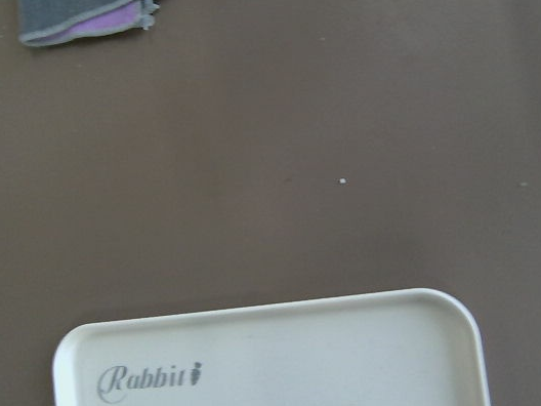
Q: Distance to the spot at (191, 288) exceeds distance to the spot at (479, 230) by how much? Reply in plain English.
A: The spot at (191, 288) sits 4.9 cm further back.
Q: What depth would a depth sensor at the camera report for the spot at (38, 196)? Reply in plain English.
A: Looks like 39.3 cm.
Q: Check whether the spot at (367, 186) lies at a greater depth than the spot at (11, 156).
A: no
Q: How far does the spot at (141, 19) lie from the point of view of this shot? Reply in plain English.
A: 37.2 cm.
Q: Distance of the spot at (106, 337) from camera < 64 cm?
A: yes
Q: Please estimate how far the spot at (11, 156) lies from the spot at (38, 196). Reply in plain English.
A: Roughly 4.4 cm in a straight line.
